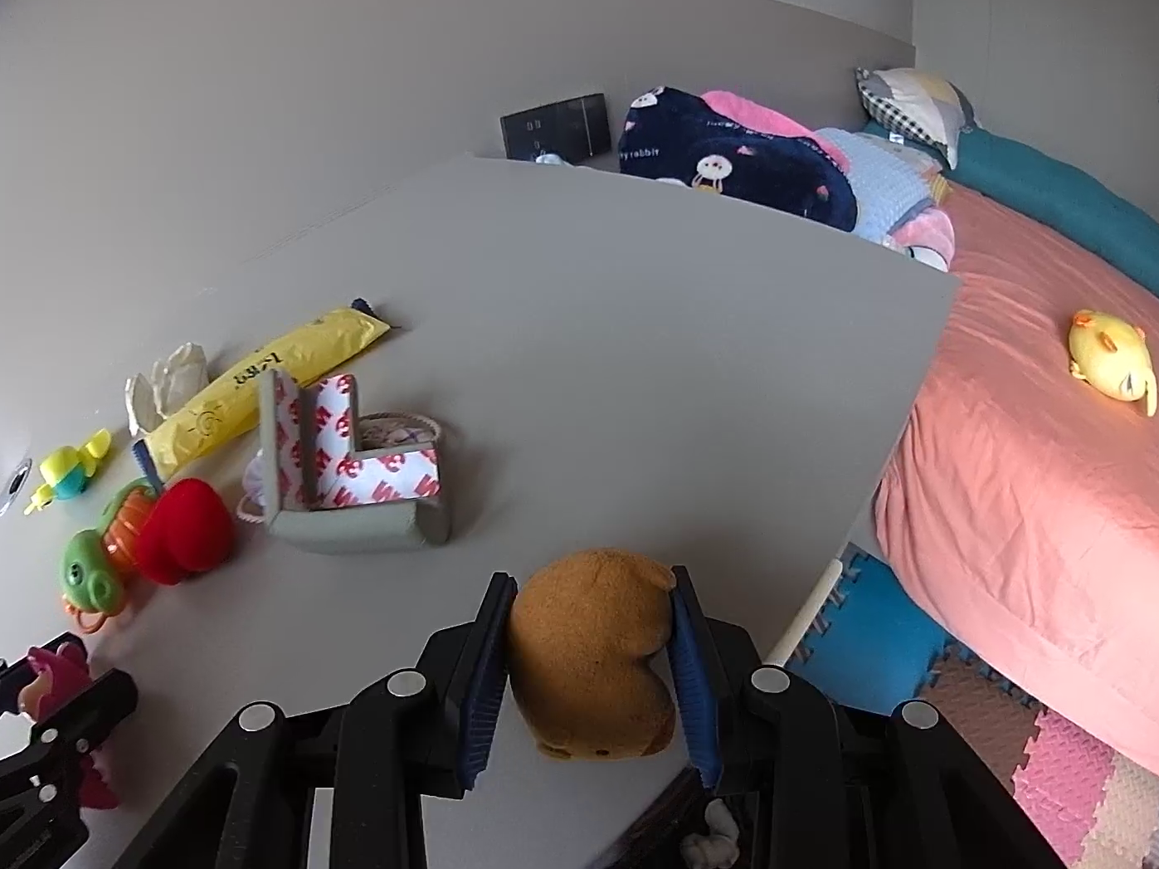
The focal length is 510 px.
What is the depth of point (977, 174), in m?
1.071
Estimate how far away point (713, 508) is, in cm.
15.8
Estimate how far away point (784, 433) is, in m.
0.176
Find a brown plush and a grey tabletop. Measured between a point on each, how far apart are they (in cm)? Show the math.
Brown plush: at (590, 649), depth ≈ 9.2 cm
Grey tabletop: at (631, 317), depth ≈ 23.1 cm
Offset in the image plane ≈ 10.4 cm
Depth offset = 23.1 - 9.2 = 13.9 cm
Distance = √(offset in the image plane² + depth offset²) = √(10.4² + 13.9²) = 17.4 cm
